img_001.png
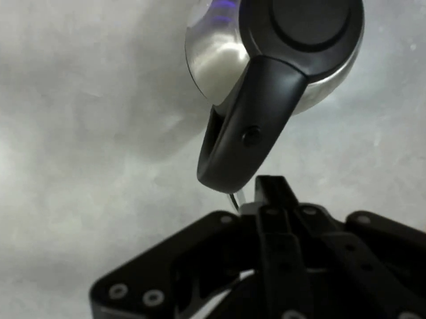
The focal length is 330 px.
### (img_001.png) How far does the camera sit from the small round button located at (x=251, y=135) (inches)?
8.9 in

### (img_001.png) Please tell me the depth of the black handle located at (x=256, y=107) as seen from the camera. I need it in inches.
8.7 in

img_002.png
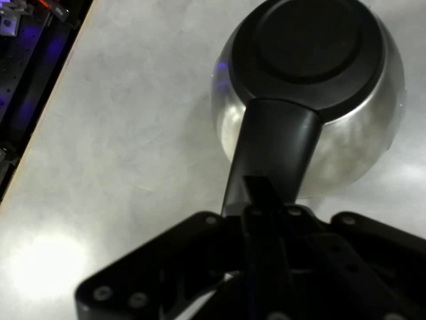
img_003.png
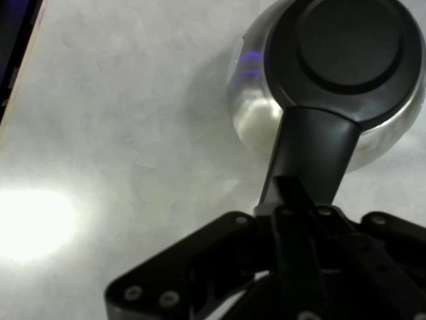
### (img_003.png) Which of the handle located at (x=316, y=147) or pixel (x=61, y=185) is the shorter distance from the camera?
The handle located at (x=316, y=147)

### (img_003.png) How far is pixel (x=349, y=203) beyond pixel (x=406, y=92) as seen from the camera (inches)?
8.8 in

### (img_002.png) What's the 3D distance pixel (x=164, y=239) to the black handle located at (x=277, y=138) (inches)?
3.7 in

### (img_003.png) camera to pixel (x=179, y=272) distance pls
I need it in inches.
3.7 in

